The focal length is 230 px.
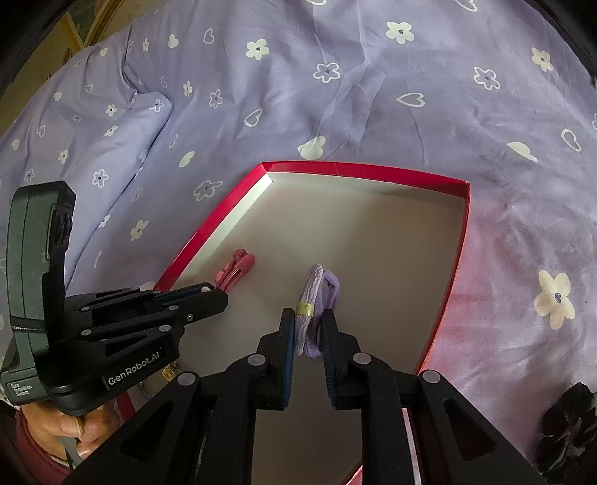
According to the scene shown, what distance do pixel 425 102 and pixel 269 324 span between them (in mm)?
288

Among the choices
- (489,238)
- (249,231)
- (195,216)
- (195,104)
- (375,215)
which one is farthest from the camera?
(195,104)

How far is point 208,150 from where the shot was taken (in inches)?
13.32

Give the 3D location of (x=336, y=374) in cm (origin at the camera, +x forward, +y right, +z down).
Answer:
(7.4, 1.2, 4.2)

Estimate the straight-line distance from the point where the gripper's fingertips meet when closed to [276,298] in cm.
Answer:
3.9

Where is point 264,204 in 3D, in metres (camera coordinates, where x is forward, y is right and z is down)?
(0.232, -0.040, -0.054)

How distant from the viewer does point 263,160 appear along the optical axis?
10.64 inches

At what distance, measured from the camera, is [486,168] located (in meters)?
0.140

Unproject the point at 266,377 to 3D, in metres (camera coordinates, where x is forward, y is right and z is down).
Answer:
(0.075, -0.013, 0.044)

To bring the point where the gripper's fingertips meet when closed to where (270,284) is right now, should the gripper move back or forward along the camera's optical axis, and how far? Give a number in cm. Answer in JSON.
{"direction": "forward", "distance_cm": 4.2}

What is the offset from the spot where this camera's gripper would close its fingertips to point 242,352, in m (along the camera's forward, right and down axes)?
(0.016, -0.043, 0.030)

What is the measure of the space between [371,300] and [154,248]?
0.264 metres

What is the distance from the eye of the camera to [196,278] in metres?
0.207

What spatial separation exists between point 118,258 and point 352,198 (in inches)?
13.81

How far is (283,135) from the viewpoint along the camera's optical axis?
28.1 cm

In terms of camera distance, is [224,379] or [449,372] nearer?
[224,379]

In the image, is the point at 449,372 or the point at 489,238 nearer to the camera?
the point at 449,372

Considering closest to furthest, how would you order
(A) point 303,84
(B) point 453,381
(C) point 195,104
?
(B) point 453,381, (A) point 303,84, (C) point 195,104

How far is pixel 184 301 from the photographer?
0.451 feet

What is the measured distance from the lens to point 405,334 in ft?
0.371

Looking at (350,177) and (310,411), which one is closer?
(310,411)

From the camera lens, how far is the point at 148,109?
0.413 m

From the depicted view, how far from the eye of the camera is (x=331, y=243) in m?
0.171

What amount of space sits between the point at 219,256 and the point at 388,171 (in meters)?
0.170

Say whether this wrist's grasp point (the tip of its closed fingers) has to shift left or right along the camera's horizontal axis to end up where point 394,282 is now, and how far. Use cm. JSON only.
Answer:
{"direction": "right", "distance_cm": 5.6}

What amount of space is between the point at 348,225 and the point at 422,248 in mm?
59

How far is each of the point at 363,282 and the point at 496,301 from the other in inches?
3.54
